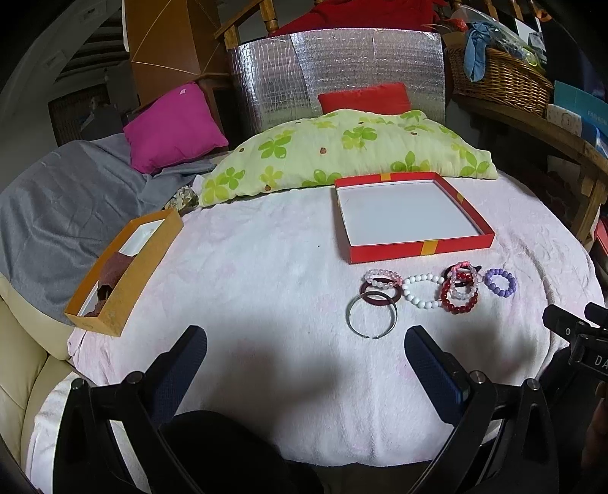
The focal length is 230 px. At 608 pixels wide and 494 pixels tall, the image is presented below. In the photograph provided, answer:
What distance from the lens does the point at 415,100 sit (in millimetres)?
827

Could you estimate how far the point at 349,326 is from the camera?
275 millimetres

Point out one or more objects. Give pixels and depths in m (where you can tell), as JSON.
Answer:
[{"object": "green flowered pillow", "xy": [342, 152], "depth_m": 0.540}, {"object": "orange box", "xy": [121, 273], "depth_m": 0.370}, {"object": "red bead bracelet", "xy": [458, 309]}, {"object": "dark maroon ring", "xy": [380, 298]}, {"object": "red shallow box", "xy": [421, 251], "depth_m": 0.327}, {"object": "purple bead bracelet", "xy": [501, 282]}]

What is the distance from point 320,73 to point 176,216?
0.910m

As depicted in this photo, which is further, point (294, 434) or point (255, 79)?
point (255, 79)

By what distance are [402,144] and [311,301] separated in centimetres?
47.7

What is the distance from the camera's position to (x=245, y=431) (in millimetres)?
193

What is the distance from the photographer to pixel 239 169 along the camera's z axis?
1.973 feet

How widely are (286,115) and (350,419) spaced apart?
3.949 feet

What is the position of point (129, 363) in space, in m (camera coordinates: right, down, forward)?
(-0.290, 0.172, 0.278)

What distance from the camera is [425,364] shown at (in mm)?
82

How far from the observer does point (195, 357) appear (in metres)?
0.091

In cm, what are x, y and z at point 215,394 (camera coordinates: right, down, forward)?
(-10.6, 16.2, 23.5)

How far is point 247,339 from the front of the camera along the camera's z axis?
11.25 inches

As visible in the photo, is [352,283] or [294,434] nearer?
[294,434]

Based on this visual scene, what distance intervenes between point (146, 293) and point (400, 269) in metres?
0.470

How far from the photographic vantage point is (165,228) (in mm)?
499

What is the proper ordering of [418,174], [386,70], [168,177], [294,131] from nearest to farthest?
[418,174], [294,131], [168,177], [386,70]
